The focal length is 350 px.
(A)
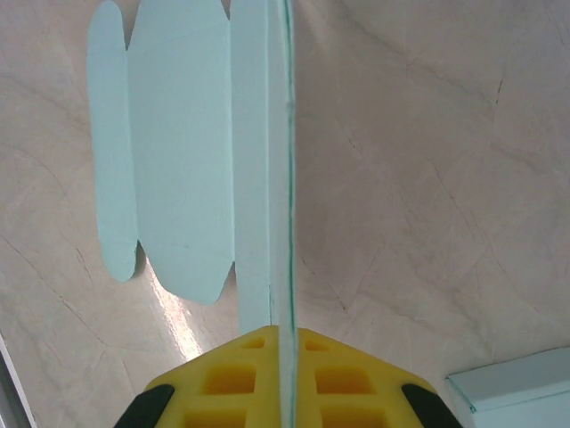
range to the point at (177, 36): 10 in
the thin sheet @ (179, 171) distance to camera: 10 in
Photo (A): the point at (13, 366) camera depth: 12 in
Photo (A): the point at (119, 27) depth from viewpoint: 11 in
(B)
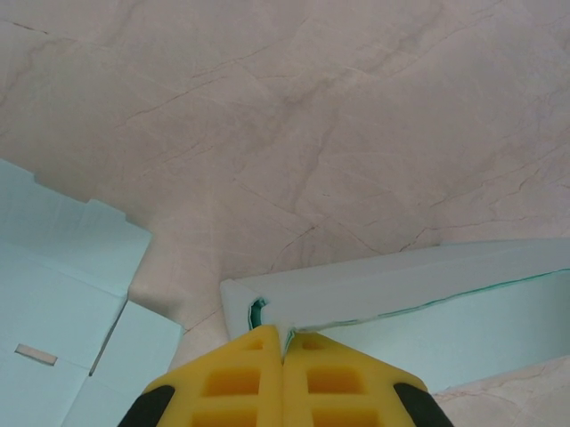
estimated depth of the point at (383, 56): 10 in
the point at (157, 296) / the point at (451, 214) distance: 8 in
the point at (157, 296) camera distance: 8 in
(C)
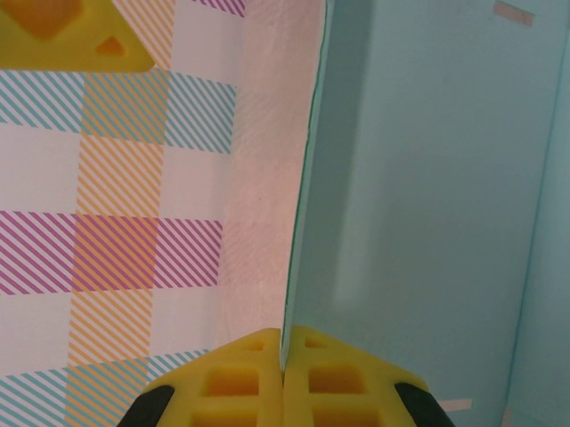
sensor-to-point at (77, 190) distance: 15 in
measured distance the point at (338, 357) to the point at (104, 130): 16 in
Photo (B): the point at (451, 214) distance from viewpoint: 10 in
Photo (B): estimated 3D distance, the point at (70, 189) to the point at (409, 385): 8 in
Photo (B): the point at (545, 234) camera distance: 11 in
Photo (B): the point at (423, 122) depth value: 10 in
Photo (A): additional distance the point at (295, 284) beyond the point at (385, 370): 8 in
